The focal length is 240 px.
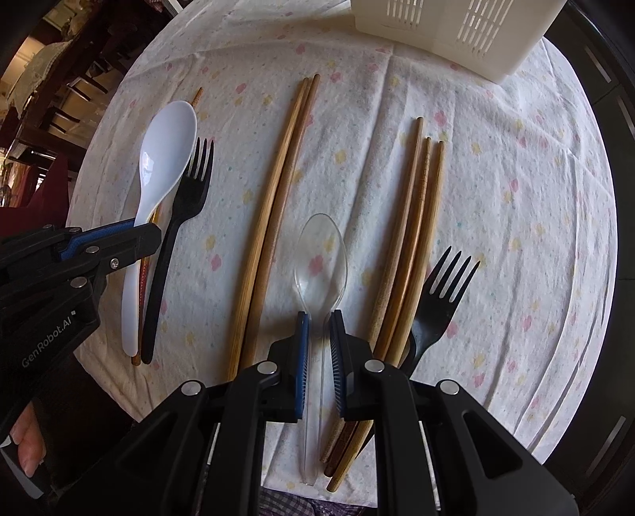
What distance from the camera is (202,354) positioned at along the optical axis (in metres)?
0.140

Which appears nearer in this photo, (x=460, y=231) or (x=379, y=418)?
(x=379, y=418)

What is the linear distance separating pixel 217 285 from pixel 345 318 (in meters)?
0.078

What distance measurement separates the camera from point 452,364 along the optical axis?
0.392 ft

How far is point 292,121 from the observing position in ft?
0.439

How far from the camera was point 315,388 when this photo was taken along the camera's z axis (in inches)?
5.10

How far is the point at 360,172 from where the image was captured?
0.424 ft

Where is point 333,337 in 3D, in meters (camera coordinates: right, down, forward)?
(0.008, 0.033, 0.105)

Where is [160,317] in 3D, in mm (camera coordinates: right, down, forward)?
(-110, 39, 145)

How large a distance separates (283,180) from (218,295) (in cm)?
7.8

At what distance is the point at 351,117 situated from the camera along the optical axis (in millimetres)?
131

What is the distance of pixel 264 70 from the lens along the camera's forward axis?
0.141m

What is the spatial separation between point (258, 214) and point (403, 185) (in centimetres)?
8.3

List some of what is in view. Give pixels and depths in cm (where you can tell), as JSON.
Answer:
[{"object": "clear plastic spoon", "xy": [320, 258]}, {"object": "black fork", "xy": [190, 190], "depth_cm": 14.2}]

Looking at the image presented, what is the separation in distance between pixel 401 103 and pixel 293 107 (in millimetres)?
70

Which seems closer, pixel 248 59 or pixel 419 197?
pixel 419 197

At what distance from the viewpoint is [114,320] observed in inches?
5.97

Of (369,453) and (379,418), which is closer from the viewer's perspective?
(379,418)
